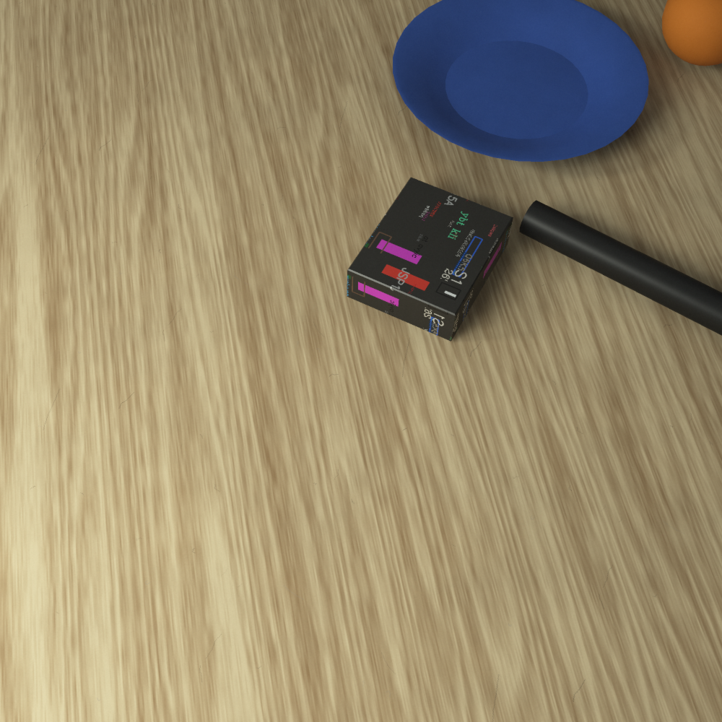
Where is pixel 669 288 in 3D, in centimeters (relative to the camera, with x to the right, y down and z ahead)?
(20.0, -4.7, 69.1)

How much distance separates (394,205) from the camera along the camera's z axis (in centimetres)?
71.6

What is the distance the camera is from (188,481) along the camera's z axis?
0.63 meters

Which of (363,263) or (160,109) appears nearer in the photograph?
(363,263)

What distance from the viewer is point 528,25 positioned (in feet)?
2.80

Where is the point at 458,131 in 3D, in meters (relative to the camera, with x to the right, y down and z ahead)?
(0.071, -0.167, 0.778)

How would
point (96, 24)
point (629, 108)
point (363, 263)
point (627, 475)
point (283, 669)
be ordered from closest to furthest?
point (283, 669) → point (627, 475) → point (363, 263) → point (629, 108) → point (96, 24)

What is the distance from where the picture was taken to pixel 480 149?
757 mm

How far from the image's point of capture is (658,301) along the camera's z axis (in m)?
0.70

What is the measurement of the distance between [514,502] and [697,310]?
18.0cm

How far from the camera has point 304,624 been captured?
0.58 metres

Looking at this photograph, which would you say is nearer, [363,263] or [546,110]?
[363,263]

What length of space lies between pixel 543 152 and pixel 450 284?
15.0 cm

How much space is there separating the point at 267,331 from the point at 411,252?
107mm

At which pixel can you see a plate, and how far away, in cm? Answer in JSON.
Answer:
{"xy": [520, 76], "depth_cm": 82.7}

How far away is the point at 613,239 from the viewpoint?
0.71m

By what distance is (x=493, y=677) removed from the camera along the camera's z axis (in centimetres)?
57.0
